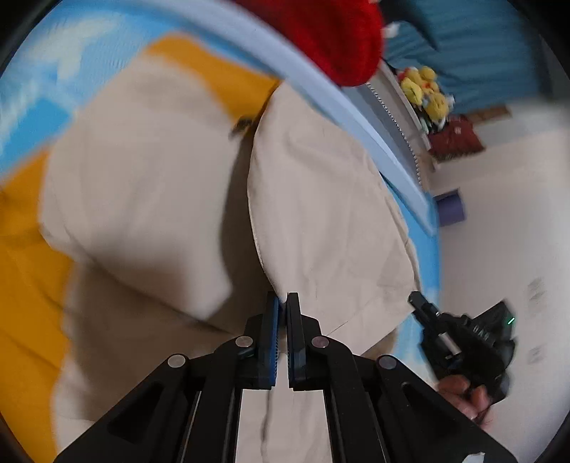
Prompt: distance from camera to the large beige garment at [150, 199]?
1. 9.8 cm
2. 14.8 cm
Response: 2

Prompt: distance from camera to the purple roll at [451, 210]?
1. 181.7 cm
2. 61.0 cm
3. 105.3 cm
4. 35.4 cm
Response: 3

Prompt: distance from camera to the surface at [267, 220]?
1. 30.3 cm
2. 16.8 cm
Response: 2

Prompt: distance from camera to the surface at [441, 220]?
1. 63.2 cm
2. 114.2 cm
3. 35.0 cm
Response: 2

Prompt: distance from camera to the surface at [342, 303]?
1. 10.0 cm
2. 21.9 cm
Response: 2

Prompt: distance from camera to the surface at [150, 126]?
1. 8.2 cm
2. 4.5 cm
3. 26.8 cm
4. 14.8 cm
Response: 4

